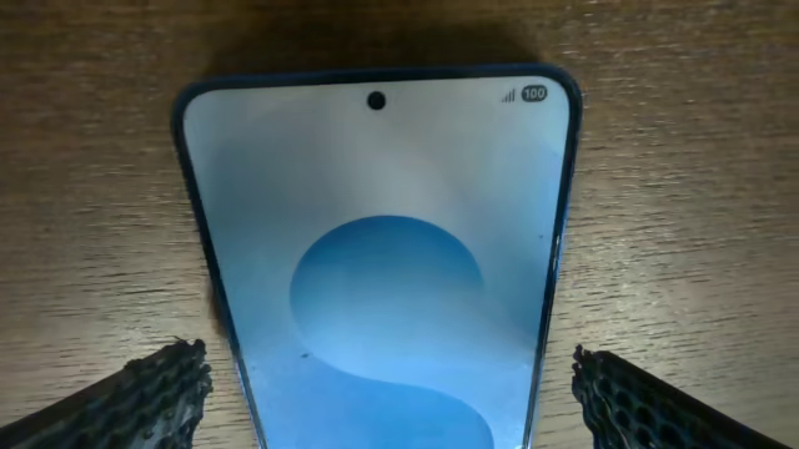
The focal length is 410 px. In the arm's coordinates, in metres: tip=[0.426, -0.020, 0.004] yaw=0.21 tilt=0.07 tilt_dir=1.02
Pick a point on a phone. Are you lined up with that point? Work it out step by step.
Phone: pixel (387, 225)
Going straight down, the gripper lands at: (395, 362)
Gap right in the picture ≈ -0.002 m
Gap up in the picture ≈ 0.036 m
Picture right, in the arm's axes = (cos(yaw), sin(yaw)) = (cos(0.21), sin(0.21)) = (0.978, 0.208)
Picture up, in the arm's axes = (-sin(yaw), cos(yaw)) = (-0.208, 0.978)
Move = gap right × picture right + gap up × picture up = -0.002 × (0.978, 0.208) + 0.036 × (-0.208, 0.978) = (-0.009, 0.035) m
Goal = tip + move = (0.426, -0.020) + (-0.009, 0.035) = (0.417, 0.015) m
Length of the move = √((-0.009)² + 0.035²) = 0.036 m
Lined up (within 0.02 m)? 0.036 ≥ 0.02, so no
